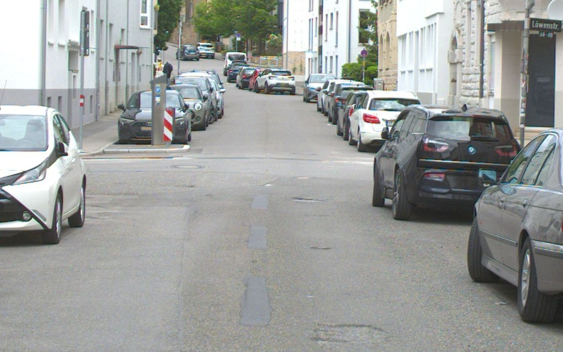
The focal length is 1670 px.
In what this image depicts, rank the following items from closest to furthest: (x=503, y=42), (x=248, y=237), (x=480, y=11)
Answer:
1. (x=248, y=237)
2. (x=503, y=42)
3. (x=480, y=11)

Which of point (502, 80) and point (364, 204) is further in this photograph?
point (502, 80)

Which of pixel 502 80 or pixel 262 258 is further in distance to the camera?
pixel 502 80

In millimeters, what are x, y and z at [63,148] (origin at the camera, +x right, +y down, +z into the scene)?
(-2359, -290, 18126)

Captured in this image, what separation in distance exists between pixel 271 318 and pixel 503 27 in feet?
111

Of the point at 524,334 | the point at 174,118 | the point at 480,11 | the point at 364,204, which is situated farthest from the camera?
the point at 480,11

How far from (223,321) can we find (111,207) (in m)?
12.1

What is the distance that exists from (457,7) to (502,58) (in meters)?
11.4

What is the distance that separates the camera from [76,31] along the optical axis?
4636 cm

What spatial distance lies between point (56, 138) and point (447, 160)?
5.41 metres

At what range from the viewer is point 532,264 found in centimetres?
1231

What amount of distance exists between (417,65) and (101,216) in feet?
165

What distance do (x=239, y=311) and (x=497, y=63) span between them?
33540 millimetres

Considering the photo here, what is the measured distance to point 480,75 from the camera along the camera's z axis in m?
48.8

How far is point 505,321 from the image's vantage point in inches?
478

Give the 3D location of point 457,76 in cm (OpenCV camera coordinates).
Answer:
(585, -329, 5551)

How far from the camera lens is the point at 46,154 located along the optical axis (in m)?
17.8

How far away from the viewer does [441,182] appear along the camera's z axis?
21876 mm

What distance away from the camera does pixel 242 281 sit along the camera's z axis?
46.6 ft

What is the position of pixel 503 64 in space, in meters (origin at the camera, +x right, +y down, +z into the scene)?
(5.89, -2.93, 44.39)

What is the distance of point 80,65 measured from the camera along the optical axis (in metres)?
46.7

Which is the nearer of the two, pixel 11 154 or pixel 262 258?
pixel 262 258

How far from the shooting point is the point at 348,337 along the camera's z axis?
1121 cm
